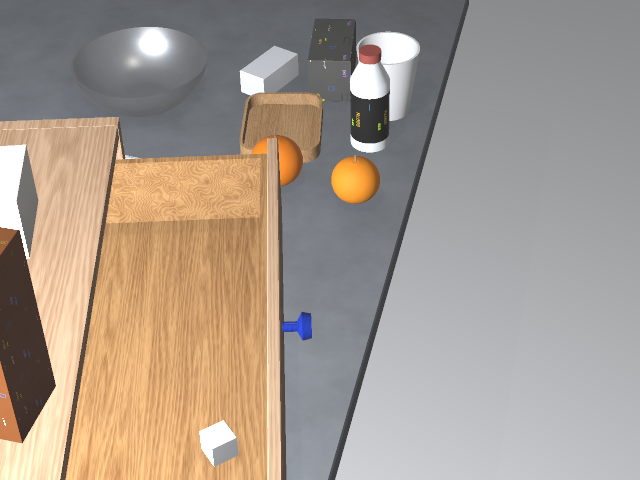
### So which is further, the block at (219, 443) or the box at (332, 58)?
box

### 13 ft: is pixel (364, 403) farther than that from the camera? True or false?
false

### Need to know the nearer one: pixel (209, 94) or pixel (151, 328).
pixel (151, 328)

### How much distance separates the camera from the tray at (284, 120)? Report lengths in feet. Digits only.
5.8

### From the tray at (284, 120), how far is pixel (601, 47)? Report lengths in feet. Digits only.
5.3

